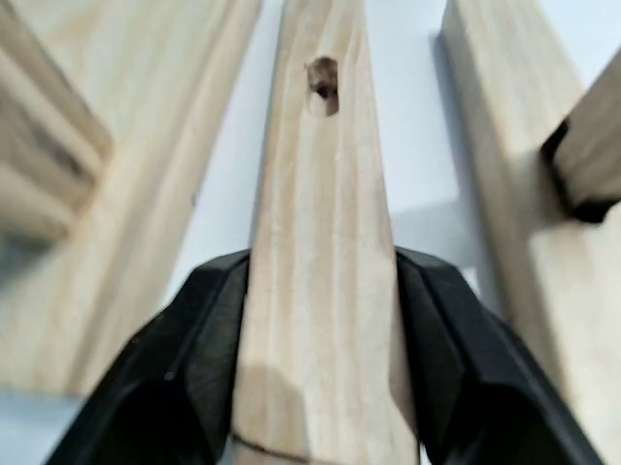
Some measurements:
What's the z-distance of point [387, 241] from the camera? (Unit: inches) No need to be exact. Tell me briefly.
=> In camera coordinates, point [387, 241] has a depth of 3 inches.
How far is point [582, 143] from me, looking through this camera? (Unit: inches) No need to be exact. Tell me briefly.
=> From where the picture was taken, point [582, 143] is about 3 inches away.
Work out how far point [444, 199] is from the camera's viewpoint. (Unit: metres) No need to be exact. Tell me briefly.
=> Relative to the camera, point [444, 199] sits at a depth of 0.11 metres.
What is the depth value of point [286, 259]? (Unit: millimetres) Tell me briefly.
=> The z-distance from the camera to point [286, 259] is 83 millimetres.
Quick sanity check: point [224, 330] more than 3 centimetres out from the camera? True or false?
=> True.
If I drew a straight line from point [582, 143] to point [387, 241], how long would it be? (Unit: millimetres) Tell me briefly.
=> The straight-line distance between point [582, 143] and point [387, 241] is 55 millimetres.
